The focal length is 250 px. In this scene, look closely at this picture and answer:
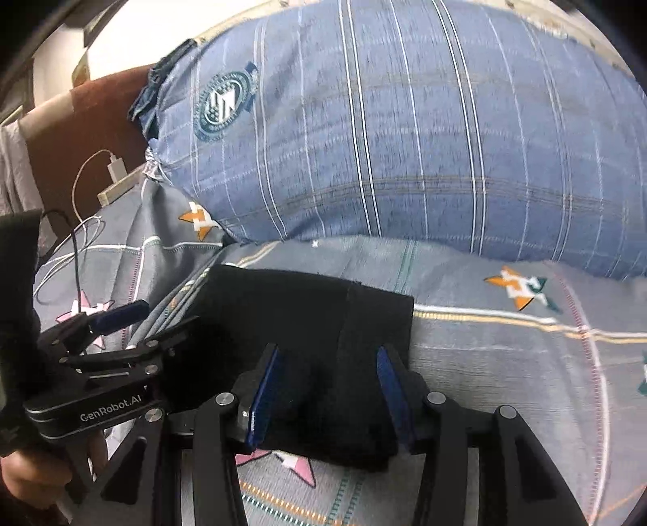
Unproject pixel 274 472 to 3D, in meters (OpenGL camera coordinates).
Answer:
(-0.037, -0.138, -0.144)

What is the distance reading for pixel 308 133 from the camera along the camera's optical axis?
31.5 centimetres

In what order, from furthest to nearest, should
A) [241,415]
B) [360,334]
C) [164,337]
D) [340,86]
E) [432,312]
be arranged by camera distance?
[340,86] > [432,312] > [360,334] > [164,337] > [241,415]

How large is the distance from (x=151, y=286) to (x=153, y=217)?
0.131 m

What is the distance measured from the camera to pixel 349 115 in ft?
0.941

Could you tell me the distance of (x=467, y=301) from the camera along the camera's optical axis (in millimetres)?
236

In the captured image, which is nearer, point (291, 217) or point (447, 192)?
point (447, 192)

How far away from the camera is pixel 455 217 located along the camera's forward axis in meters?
0.306

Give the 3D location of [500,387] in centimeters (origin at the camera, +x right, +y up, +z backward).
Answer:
(14.5, -8.4, -15.6)

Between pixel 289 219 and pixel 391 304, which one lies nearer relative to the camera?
pixel 391 304

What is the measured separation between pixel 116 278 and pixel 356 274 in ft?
1.177

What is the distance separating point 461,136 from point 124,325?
0.431 m

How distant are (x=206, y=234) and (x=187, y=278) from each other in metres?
0.101

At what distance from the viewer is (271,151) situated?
342mm

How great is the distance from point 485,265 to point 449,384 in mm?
196

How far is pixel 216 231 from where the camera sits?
430mm

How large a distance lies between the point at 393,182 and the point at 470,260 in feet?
0.494

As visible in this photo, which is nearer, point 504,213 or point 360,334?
point 360,334

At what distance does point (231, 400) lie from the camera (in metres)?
0.075

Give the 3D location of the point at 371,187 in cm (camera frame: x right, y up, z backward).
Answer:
(6.4, 13.6, -32.2)

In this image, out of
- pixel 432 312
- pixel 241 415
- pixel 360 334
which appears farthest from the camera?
pixel 432 312

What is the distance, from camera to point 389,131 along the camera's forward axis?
11.04 inches

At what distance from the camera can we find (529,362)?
0.162m
